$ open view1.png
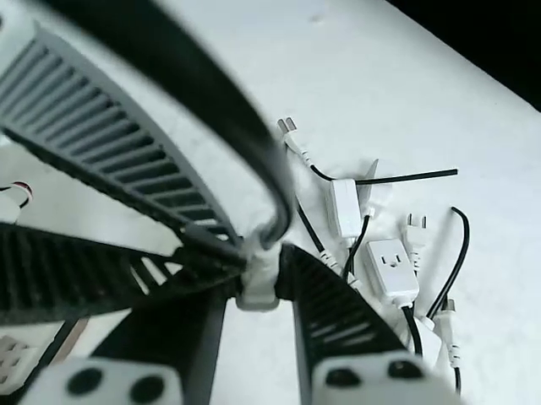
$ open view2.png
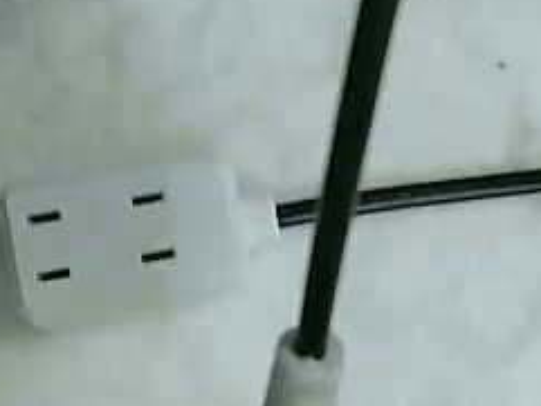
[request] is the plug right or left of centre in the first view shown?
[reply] Right
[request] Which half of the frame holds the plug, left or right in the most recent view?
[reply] Left
